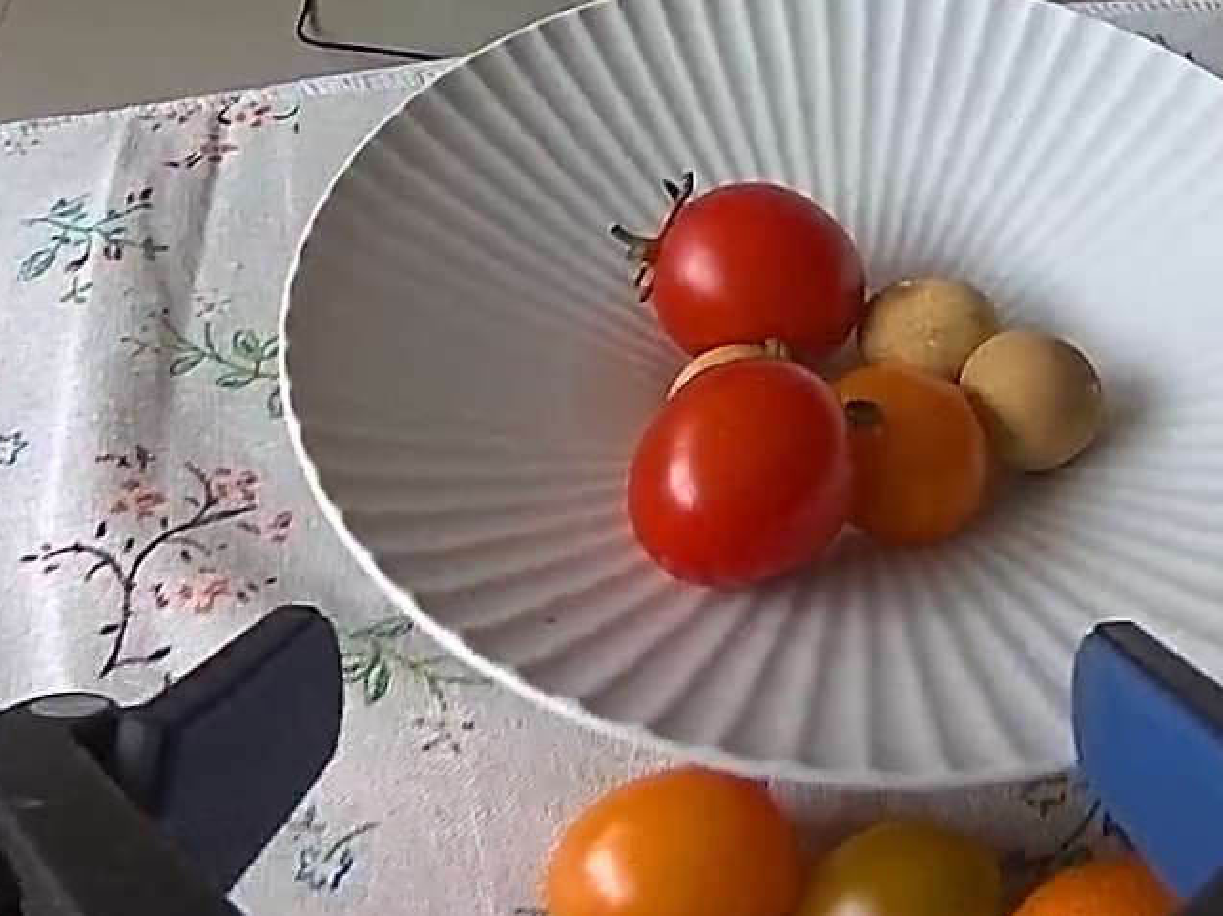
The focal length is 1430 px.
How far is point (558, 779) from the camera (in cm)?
22.4
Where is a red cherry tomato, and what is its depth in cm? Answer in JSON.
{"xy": [745, 472], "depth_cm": 21.7}
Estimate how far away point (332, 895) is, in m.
0.209
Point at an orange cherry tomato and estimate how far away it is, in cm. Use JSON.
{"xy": [924, 464], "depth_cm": 24.0}
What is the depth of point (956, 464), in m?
0.241
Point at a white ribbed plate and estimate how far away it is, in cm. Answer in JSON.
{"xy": [479, 369], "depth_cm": 26.4}
